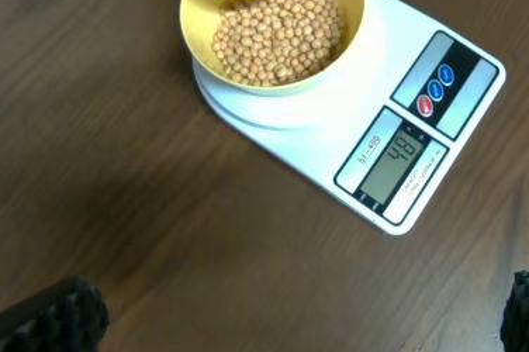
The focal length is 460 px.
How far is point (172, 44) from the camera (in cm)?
37.8
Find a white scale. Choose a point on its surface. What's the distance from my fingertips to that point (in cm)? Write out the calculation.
Where the fingertips would meet: at (303, 308), depth ≈ 9.5 cm
White scale: at (370, 133), depth ≈ 31.9 cm
Forward = object depth - fingertip depth = 31.9 - 9.5 = 22.4 cm
Right of the fingertips ≈ 4.5 cm
Down from the fingertips ≈ -4.3 cm
Distance = sqrt(forward^2 + right^2 + down^2) = sqrt(22.4^2 + 4.5^2 + (-4.3)^2) = 23.2 cm
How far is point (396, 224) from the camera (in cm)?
30.4
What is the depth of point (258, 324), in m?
0.306
